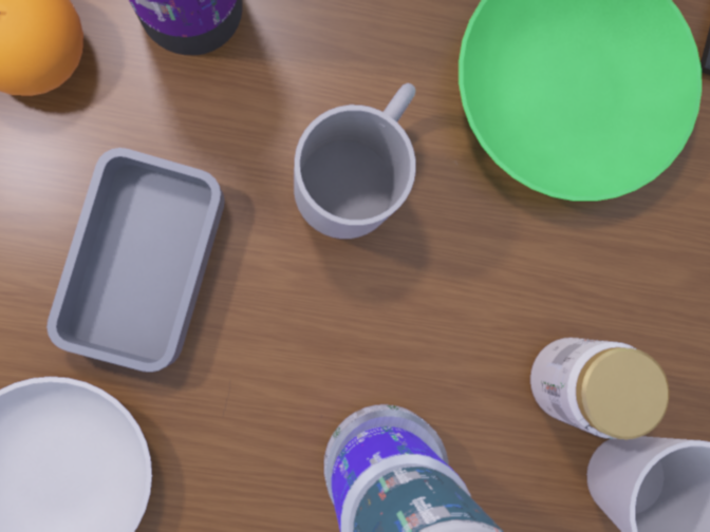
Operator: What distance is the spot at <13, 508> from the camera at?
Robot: The camera depth at the spot at <13, 508> is 53.8cm.
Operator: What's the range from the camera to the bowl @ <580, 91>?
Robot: From where the picture was taken, the bowl @ <580, 91> is about 58.9cm away.
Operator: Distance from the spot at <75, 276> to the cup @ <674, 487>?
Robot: Between the cup @ <674, 487> and the spot at <75, 276>, the distance is 44.9cm.
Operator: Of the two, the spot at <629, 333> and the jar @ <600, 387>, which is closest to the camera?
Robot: In this photo, of the spot at <629, 333> and the jar @ <600, 387>, the one closer to the camera is the jar @ <600, 387>.
